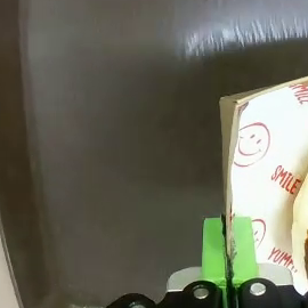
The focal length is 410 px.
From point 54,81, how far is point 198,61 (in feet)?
0.287

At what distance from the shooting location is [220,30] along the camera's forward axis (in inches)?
8.90

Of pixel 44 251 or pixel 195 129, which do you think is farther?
pixel 44 251

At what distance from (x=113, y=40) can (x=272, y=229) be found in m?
0.139

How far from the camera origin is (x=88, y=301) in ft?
0.938

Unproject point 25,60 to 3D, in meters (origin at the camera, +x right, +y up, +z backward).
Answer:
(-0.079, 0.055, -0.238)

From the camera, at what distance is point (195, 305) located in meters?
0.099

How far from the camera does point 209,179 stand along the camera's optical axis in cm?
25.3

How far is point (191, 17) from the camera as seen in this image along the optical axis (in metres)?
0.225

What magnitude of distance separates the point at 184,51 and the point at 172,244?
124 mm

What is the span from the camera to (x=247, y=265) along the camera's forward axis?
0.116m

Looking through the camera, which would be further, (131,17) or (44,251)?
(44,251)

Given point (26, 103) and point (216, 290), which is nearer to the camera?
point (216, 290)

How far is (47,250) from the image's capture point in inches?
10.82

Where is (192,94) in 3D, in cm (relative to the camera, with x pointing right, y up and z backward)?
(2.2, 3.5, -23.8)

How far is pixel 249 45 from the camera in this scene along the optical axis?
228 mm

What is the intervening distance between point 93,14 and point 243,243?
0.163 m
